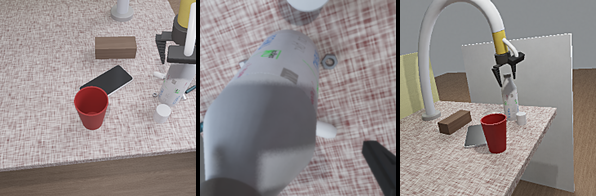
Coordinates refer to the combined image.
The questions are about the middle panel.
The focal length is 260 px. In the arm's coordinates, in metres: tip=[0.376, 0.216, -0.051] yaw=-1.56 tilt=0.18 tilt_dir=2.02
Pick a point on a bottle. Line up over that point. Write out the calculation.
Bottle: at (264, 120)
Going straight down, the gripper lands at: (280, 135)
Error right in the image ≈ -0.007 m
Error up in the image ≈ 0.006 m
Image right, in the arm's axes = (cos(yaw), sin(yaw)) = (cos(-1.56), sin(-1.56)) = (0.011, -1.000)
Image up, in the arm's axes = (-sin(yaw), cos(yaw)) = (1.000, 0.011)
Move = error right · image right + error up · image up = -0.007 · (0.011, -1.000) + 0.006 · (1.000, 0.011) = (0.006, 0.007) m
Target = tip + move = (0.376, 0.216) + (0.006, 0.007) = (0.382, 0.223) m
Distance to move = √(0.006² + 0.007²) = 0.009 m
Already lined up (within 0.02 m)? 0.009 < 0.02, so yes
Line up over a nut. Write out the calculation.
Nut: at (331, 65)
Going straight down, the gripper lands at: (280, 135)
Error right in the image ≈ 0.027 m
Error up in the image ≈ -0.017 m, after correcting for the viewing angle (in raw pixels, the point is above the landing spot)
Image right, in the arm's axes = (cos(yaw), sin(yaw)) = (cos(-1.56), sin(-1.56)) = (0.011, -1.000)
Image up, in the arm's axes = (-sin(yaw), cos(yaw)) = (1.000, 0.011)
Move = error right · image right + error up · image up = 0.027 · (0.011, -1.000) + (-0.017) · (1.000, 0.011) = (-0.017, -0.027) m
Target = tip + move = (0.376, 0.216) + (-0.017, -0.027) = (0.359, 0.189) m
Distance to move = √((-0.017)² + (-0.027)²) = 0.032 m
Already lined up (within 0.02 m)? 0.032 ≥ 0.02, so no
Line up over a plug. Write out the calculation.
Plug: at (326, 130)
Going straight down, the gripper lands at: (280, 135)
Error right in the image ≈ 0.027 m
Error up in the image ≈ -0.084 m
Image right, in the arm's axes = (cos(yaw), sin(yaw)) = (cos(-1.56), sin(-1.56)) = (0.011, -1.000)
Image up, in the arm's axes = (-sin(yaw), cos(yaw)) = (1.000, 0.011)
Move = error right · image right + error up · image up = 0.027 · (0.011, -1.000) + (-0.084) · (1.000, 0.011) = (-0.084, -0.028) m
Target = tip + move = (0.376, 0.216) + (-0.084, -0.028) = (0.292, 0.188) m
Distance to move = √((-0.084)² + (-0.028)²) = 0.089 m
Already lined up (within 0.02 m)? 0.089 ≥ 0.02, so no
